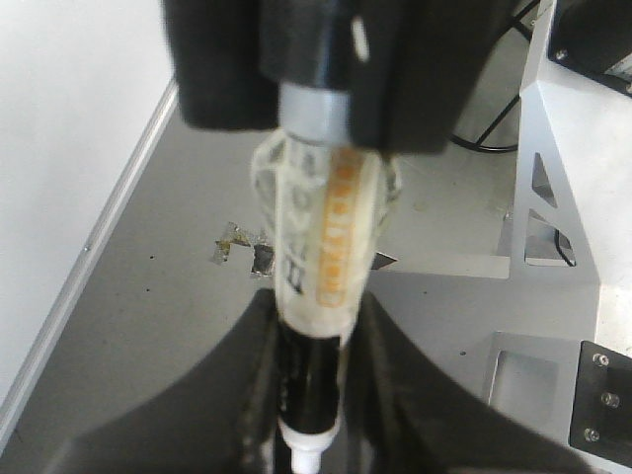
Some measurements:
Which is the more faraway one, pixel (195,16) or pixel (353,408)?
pixel (353,408)
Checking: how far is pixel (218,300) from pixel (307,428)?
37.5 in
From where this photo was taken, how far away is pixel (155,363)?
37.9 in
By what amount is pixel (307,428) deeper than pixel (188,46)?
1.9 in
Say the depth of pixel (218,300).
40.7 in
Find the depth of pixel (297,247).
3.4 in
